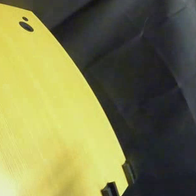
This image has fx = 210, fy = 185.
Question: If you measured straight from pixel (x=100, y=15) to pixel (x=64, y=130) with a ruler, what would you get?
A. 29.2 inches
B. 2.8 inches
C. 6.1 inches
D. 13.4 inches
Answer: A.

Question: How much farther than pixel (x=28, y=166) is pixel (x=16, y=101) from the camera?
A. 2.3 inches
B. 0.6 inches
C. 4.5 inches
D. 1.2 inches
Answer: A.

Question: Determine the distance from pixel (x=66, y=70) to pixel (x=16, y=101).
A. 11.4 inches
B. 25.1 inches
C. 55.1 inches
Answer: A.

